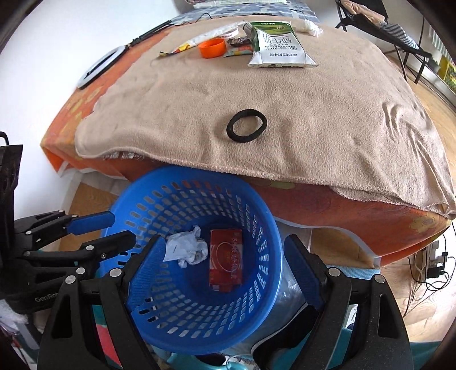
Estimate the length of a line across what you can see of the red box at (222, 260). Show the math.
Physical size ≈ 7.4 cm
Edge pixels: (209, 260), (242, 260)
Size in the image = 242 - 209 = 33 px
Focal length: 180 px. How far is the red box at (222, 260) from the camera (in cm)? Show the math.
Depth = focal length × physical size / size in the image = 180 × 7.4 / 33 = 40.4 cm
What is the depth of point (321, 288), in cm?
6.0
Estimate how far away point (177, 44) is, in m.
0.292
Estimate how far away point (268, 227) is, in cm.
17.1
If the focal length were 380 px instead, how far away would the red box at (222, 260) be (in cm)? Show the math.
Depth = focal length × physical size / size in the image = 380 × 7.4 / 33 = 85.2 cm
